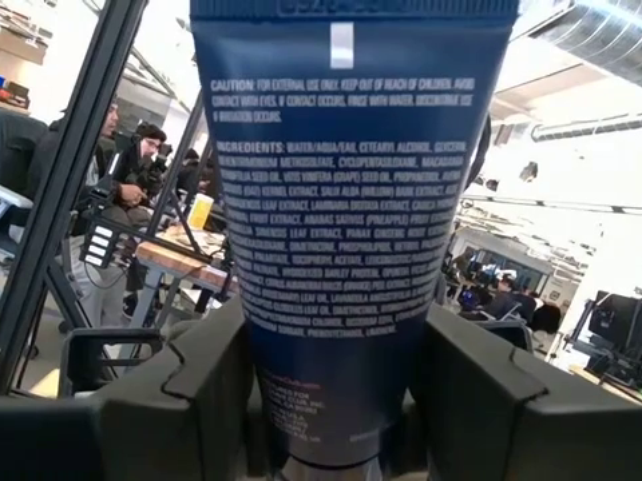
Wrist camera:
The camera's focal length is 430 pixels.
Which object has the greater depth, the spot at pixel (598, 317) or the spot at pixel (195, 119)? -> The spot at pixel (598, 317)
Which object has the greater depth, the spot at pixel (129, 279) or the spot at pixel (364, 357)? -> The spot at pixel (129, 279)
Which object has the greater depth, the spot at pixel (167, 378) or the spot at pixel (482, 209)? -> The spot at pixel (482, 209)
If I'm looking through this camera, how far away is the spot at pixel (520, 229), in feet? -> About 15.7 ft
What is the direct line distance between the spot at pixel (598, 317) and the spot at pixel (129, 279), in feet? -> About 12.2 ft
